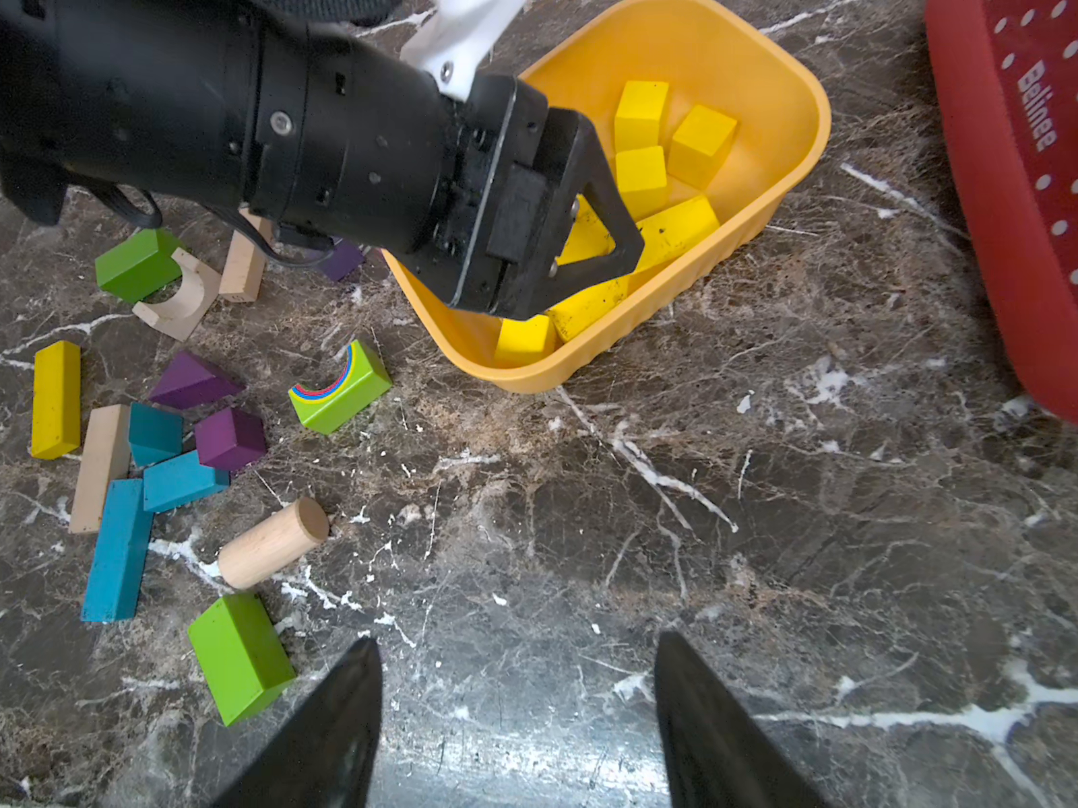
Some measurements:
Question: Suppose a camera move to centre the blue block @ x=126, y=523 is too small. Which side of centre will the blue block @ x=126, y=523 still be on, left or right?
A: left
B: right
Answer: A

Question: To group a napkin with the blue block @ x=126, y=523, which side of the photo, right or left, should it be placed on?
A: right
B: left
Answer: B

